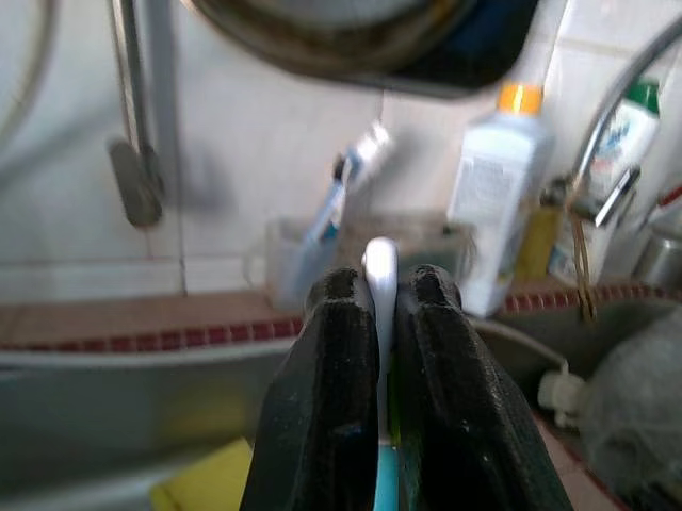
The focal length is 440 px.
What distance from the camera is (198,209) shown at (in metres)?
0.404

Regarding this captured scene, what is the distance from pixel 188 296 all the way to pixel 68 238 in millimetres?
115

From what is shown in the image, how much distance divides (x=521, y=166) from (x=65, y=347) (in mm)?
417

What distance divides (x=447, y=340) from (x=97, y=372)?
0.351 meters

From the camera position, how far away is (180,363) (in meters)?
0.359

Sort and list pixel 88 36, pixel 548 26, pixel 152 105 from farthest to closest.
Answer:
pixel 548 26 → pixel 152 105 → pixel 88 36

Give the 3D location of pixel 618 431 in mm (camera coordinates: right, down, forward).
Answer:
(308, 198, 471)

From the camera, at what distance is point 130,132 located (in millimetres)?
328

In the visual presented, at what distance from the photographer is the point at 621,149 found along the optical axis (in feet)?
1.594

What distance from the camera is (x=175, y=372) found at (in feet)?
1.188

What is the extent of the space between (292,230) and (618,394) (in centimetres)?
42.4

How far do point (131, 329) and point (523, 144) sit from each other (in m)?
0.384

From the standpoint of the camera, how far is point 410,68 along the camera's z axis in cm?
38.0

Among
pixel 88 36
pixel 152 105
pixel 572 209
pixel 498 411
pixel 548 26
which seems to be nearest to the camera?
pixel 498 411

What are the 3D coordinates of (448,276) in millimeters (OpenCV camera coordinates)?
(24, 5, 97)

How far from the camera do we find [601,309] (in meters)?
0.551

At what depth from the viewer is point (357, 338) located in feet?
0.234

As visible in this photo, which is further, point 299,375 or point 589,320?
point 589,320

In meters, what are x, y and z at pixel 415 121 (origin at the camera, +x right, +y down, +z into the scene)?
(0.076, -0.136, 0.443)

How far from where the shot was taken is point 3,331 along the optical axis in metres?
0.349

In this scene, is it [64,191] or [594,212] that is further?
[594,212]

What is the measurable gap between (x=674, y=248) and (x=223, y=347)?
589 millimetres

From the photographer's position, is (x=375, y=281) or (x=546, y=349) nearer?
(x=375, y=281)
